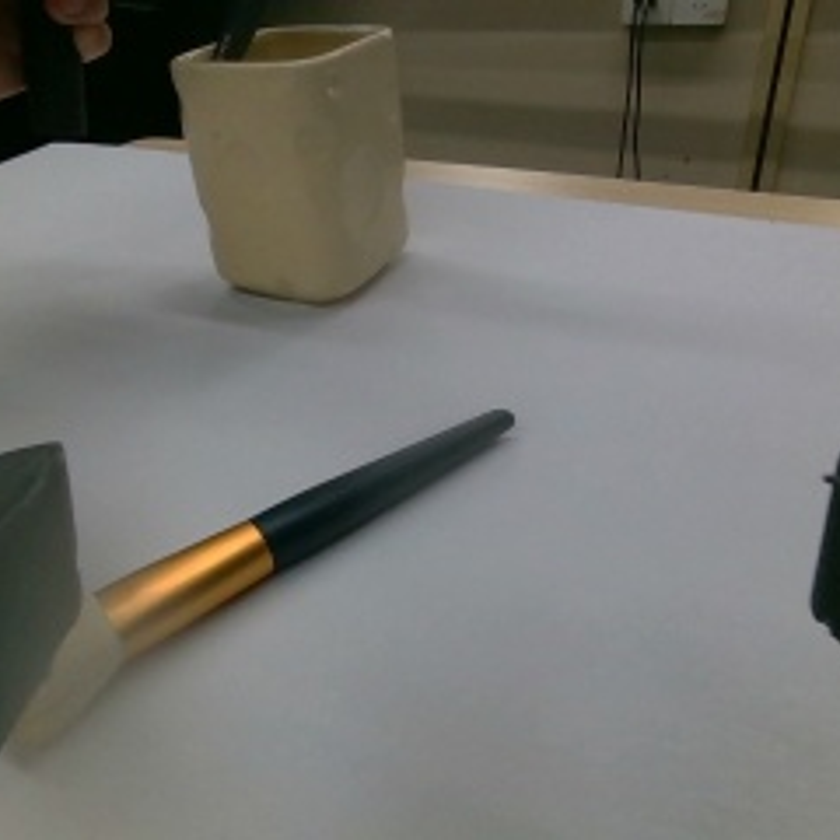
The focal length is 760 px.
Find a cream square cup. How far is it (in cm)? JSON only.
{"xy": [295, 138], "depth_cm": 31.2}
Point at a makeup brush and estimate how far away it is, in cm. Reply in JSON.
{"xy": [176, 589], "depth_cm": 20.5}
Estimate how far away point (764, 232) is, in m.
0.380
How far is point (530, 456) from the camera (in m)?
0.256
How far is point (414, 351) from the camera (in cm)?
31.9
